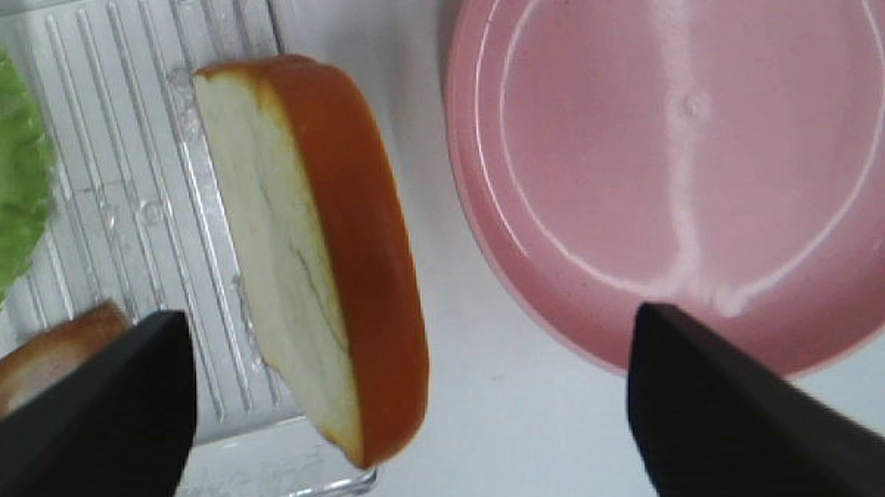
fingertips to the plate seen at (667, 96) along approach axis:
17.3 centimeters.
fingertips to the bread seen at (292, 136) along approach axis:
4.3 centimeters.
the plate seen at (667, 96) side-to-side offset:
10.3 centimeters right.
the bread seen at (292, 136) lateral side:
Left.
